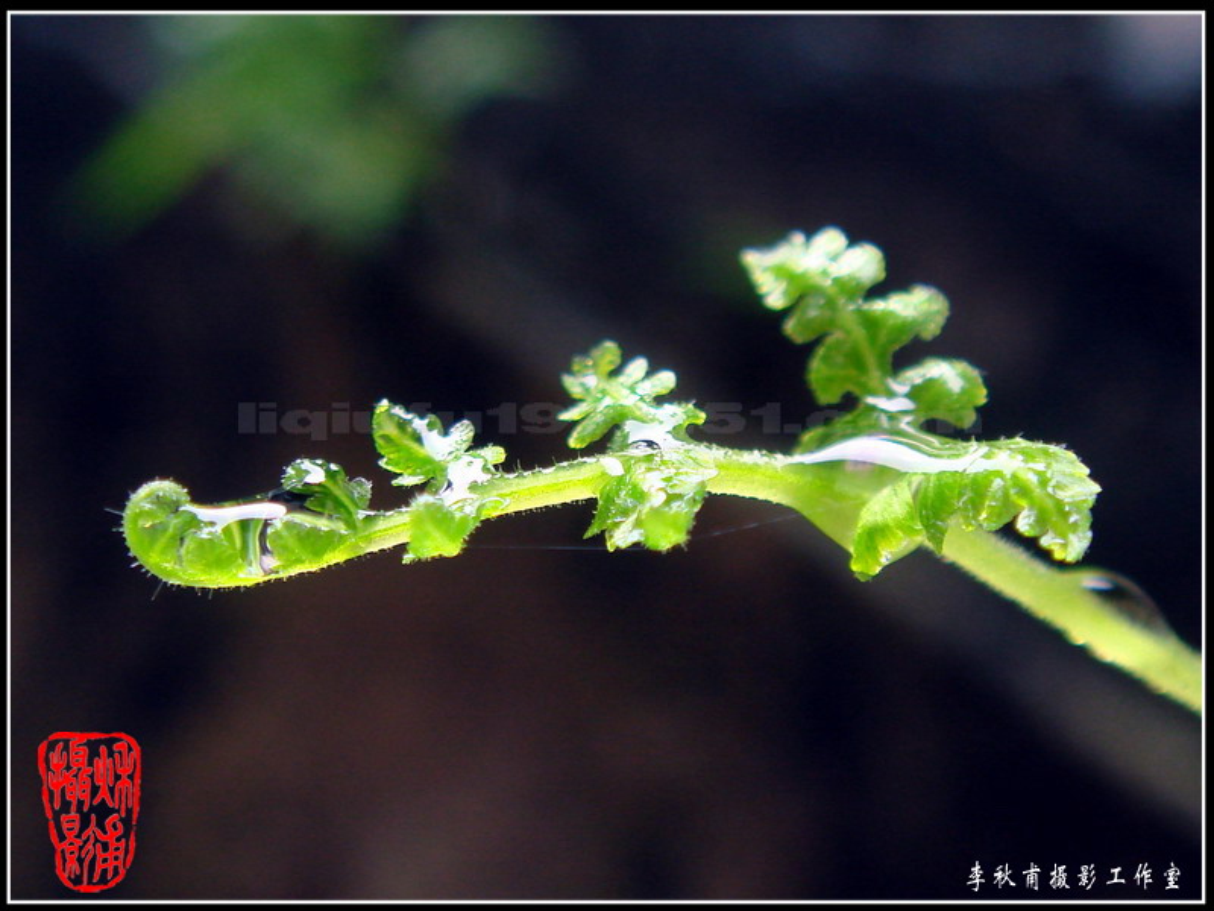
Q1. Let me know the depth of the green stem at (836, 520). I need it in centimeters. No need to be exact.
A1. 6

Q2. Camera-to-dew drop at (1125, 598) range? I need it in centimeters. No need to be exact.
A2. 7

